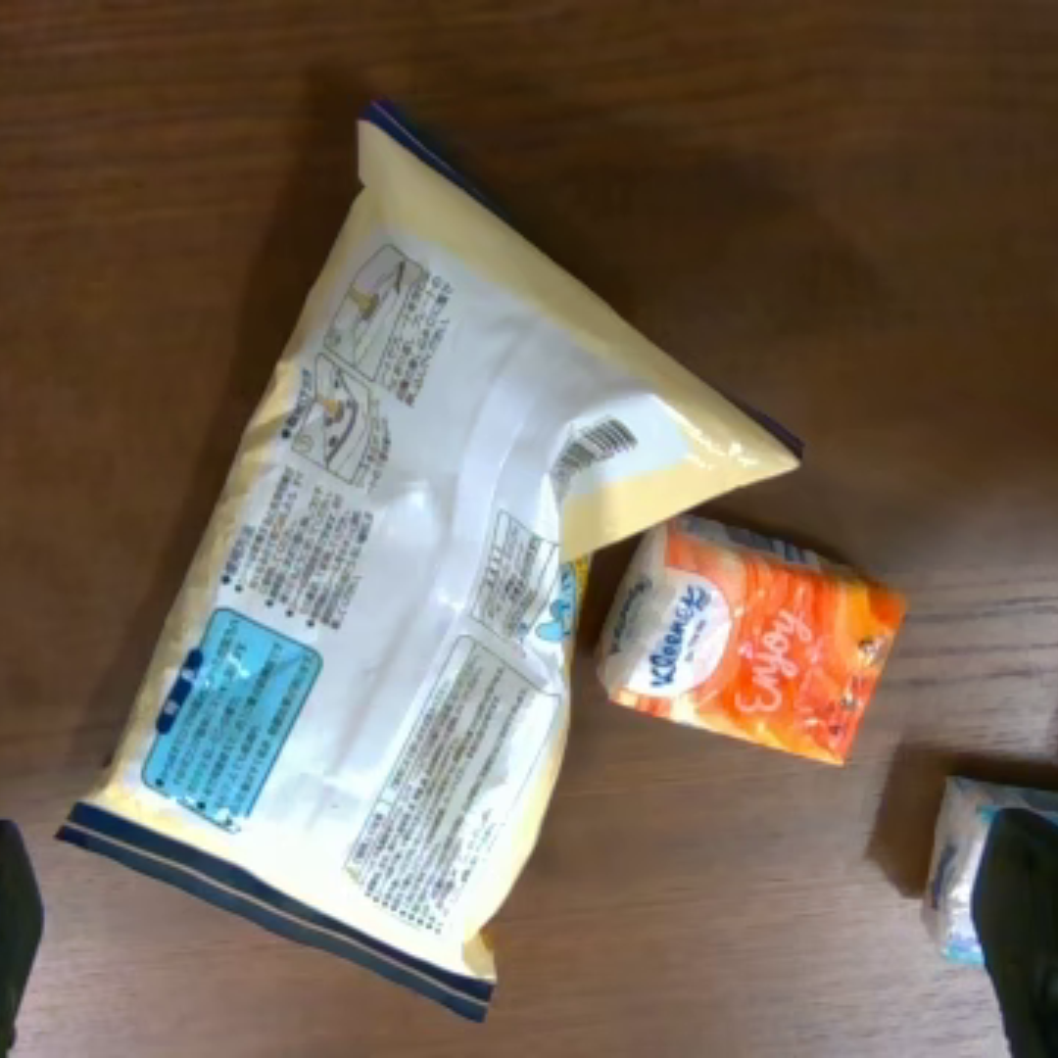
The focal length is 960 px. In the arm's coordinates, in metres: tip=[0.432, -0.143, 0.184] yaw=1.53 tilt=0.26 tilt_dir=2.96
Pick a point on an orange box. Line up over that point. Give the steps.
Orange box: at (750, 633)
Going straight down, the gripper lands at: (489, 550)
Gap right in the image: about 0.072 m
Gap up in the image: about -0.028 m
Image right, in the arm's axes = (cos(yaw), sin(yaw)) = (cos(1.53), sin(1.53)) = (0.041, 0.999)
Image up, in the arm's axes = (-sin(yaw), cos(yaw)) = (-0.999, 0.041)
Move = gap right * image right + gap up * image up = 0.072 * (0.041, 0.999) + (-0.028) * (-0.999, 0.041) = (0.031, 0.071) m
Goal = tip + move = (0.432, -0.143) + (0.031, 0.071) = (0.463, -0.072) m
Distance to move = sqrt(0.031^2 + 0.071^2) = 0.077 m
Lined up already (within 0.02 m)? 0.077 >= 0.02, so no
